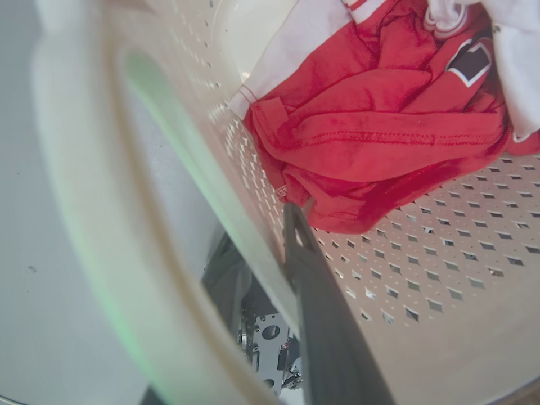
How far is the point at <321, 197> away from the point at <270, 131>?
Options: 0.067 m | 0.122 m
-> 0.067 m
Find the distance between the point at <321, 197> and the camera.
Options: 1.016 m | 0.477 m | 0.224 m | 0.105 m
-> 0.224 m
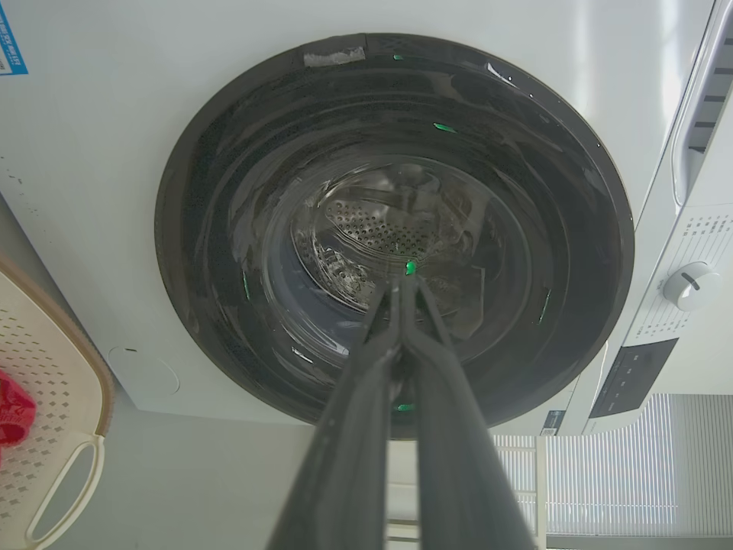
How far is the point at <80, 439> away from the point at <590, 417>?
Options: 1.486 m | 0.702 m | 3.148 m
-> 0.702 m
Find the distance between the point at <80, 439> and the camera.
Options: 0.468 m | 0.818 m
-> 0.468 m
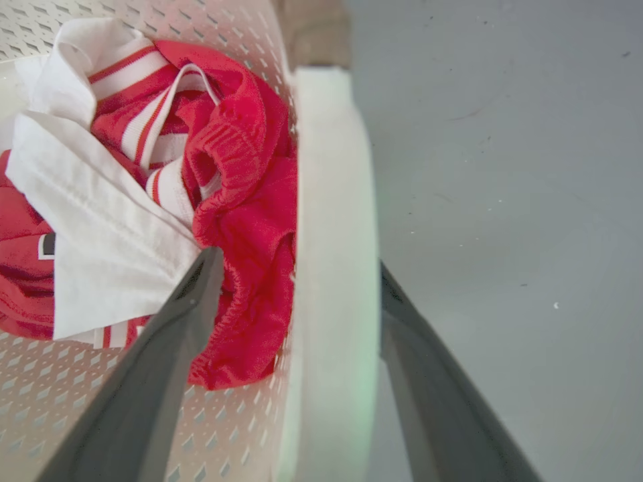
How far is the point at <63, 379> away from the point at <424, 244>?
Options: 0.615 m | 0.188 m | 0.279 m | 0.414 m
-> 0.279 m
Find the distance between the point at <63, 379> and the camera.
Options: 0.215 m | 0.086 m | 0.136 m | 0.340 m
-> 0.215 m
